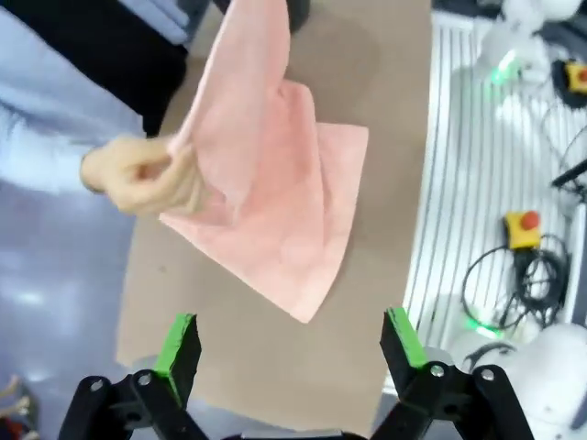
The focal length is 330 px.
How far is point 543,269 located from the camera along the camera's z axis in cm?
63.0

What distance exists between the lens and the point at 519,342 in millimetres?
573

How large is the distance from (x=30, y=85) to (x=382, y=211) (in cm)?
68.8

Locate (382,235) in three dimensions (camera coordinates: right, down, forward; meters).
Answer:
(0.166, 0.018, 0.593)

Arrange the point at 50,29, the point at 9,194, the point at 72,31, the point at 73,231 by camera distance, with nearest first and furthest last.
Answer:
the point at 50,29 → the point at 72,31 → the point at 73,231 → the point at 9,194

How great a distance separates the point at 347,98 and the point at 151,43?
45.6cm

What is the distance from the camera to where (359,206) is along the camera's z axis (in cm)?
60.9

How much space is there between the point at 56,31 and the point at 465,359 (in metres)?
1.005

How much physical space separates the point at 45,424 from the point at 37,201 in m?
1.776

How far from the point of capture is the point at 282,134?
2.174ft

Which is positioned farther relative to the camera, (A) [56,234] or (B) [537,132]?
(A) [56,234]

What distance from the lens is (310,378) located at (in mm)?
584

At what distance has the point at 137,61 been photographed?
61.1cm

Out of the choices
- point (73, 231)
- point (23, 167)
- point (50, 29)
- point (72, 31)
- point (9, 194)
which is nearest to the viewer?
point (23, 167)

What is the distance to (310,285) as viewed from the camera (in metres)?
0.607

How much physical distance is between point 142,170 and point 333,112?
0.449 meters

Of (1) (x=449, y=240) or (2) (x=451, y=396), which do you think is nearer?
(2) (x=451, y=396)

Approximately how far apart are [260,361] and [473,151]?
2.233 ft

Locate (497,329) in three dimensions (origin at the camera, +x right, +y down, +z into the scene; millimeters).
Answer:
(443, 225, 599)

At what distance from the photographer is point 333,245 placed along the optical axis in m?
0.609

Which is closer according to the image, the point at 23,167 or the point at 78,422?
the point at 78,422

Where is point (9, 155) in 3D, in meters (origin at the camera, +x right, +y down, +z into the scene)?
(-0.432, -0.107, 0.368)

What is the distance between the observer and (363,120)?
63.1 cm
